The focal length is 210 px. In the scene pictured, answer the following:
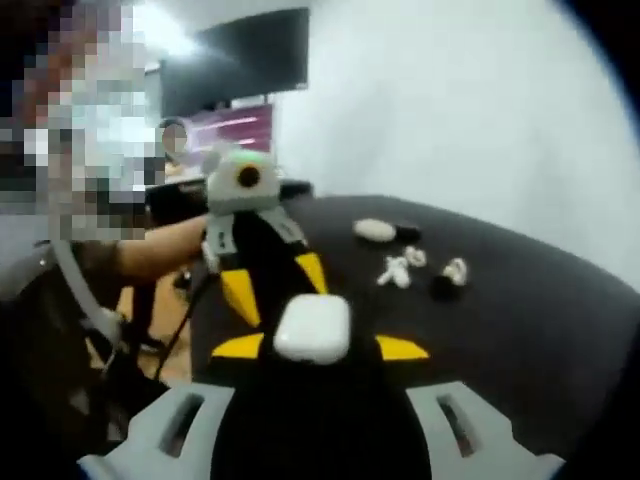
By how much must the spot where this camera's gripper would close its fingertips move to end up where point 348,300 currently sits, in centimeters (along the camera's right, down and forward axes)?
(1.3, -0.4, 5.1)

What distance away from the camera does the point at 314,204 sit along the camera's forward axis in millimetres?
622

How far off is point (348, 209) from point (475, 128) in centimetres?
48.9

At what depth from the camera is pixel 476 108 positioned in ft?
1.37

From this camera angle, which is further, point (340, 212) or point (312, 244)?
point (340, 212)

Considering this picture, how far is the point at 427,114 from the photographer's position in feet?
1.93

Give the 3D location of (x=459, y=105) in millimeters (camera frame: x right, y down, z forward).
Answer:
(446, -437, 467)

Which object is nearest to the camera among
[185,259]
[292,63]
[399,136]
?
[185,259]

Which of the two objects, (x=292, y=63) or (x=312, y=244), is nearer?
(x=312, y=244)

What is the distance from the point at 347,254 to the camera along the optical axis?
0.896 feet

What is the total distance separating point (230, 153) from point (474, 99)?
27.56 inches

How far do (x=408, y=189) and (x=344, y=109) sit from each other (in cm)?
58.2

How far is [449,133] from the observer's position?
54.1 cm

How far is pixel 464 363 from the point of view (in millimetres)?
98

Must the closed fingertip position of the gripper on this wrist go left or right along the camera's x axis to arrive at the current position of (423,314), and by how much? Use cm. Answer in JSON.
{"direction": "right", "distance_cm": 7.3}

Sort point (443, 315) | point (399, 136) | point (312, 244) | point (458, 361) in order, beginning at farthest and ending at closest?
1. point (399, 136)
2. point (312, 244)
3. point (443, 315)
4. point (458, 361)

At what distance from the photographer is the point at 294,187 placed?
1.36m

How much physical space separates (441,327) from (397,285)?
69mm

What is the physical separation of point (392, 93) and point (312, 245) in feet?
2.60

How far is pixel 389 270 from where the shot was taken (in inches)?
8.73

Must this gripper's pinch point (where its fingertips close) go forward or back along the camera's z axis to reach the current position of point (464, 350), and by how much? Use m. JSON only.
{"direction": "back", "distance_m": 0.019}

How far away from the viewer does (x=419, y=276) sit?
0.21 metres

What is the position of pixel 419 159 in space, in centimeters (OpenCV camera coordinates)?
(36.5, -30.2, 68.2)

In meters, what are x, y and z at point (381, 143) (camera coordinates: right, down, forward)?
(0.264, -0.425, 0.827)

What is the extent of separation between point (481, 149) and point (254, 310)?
0.70m

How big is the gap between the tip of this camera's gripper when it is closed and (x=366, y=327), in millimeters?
29

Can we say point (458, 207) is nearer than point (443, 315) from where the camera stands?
No
